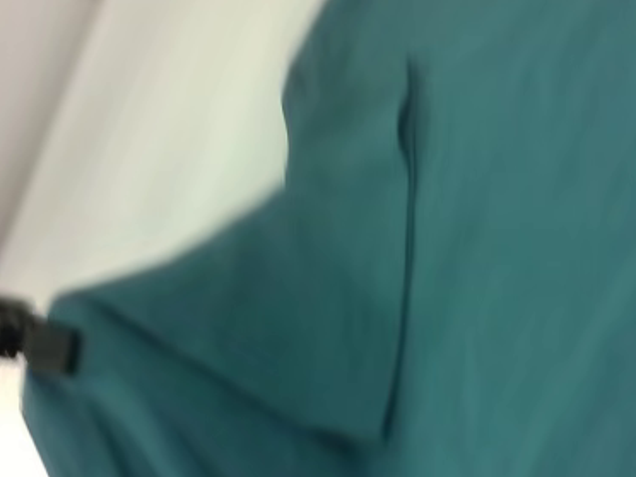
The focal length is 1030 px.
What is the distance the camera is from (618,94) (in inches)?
15.68

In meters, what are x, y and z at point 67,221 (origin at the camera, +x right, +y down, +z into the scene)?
(-0.177, -0.012, 0.756)

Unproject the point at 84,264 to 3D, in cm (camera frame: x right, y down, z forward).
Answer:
(-15.5, 1.8, 71.0)

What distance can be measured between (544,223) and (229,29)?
311 mm

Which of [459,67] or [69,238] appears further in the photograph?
[69,238]

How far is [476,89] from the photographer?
46.5cm

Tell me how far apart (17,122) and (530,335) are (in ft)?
2.024

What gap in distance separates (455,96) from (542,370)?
0.149 metres

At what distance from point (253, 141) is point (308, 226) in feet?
0.322

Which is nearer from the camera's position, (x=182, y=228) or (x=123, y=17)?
(x=182, y=228)

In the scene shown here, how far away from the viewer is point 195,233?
1.992 feet

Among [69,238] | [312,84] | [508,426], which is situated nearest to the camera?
[508,426]

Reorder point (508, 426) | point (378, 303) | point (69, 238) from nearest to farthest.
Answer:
point (508, 426) < point (378, 303) < point (69, 238)

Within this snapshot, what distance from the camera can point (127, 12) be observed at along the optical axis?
78.8 cm

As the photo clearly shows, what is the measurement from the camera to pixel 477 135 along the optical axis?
1.493 ft

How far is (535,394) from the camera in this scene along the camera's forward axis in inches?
14.89

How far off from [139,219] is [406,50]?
236 mm

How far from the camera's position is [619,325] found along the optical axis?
1.176 ft

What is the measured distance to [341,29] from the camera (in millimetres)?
554

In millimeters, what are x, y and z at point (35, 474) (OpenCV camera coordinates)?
(-175, 147, 657)

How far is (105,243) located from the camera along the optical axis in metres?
0.697

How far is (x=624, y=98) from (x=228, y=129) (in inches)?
11.03

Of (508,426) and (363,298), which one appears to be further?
(363,298)
